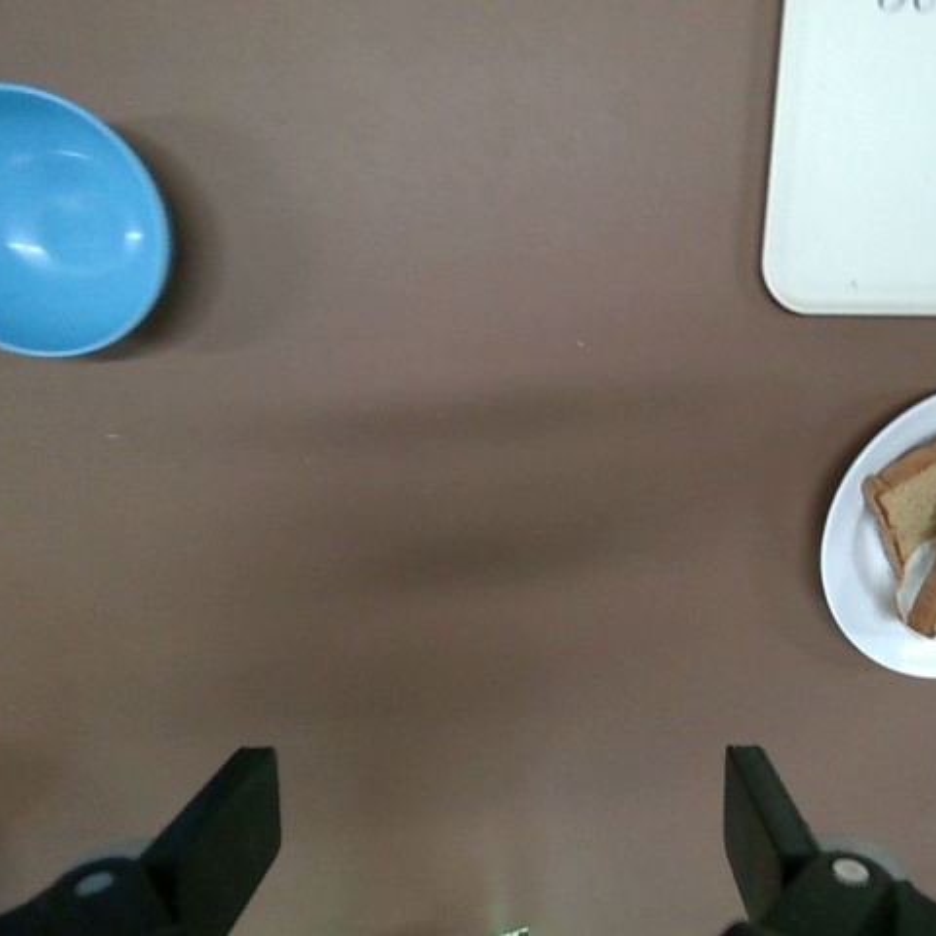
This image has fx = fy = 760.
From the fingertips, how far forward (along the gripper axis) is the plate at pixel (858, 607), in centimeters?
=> 37 centimetres
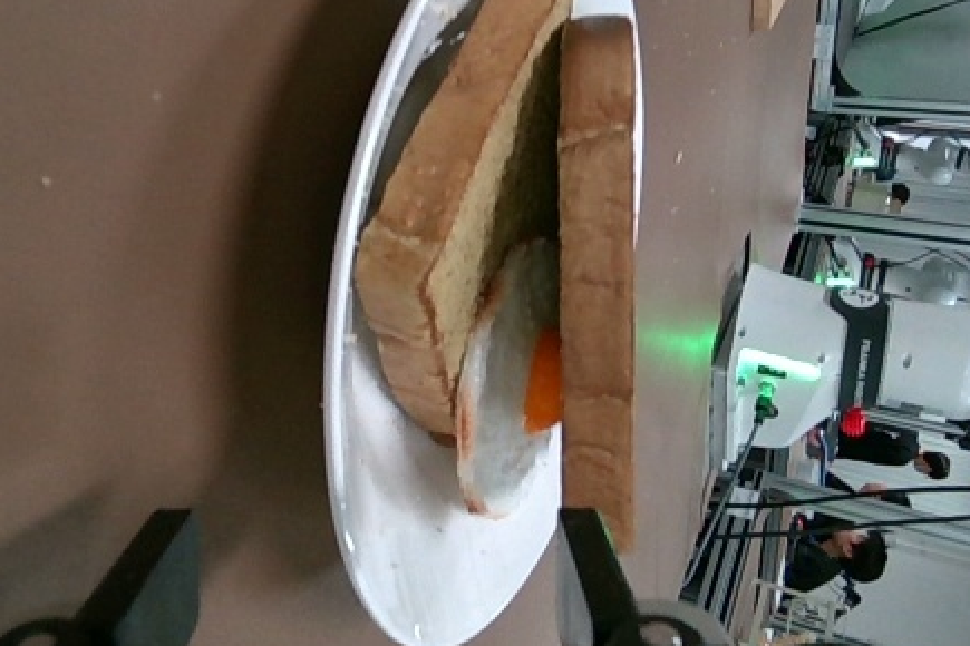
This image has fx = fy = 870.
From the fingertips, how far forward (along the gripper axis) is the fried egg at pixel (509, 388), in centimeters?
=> 8 centimetres
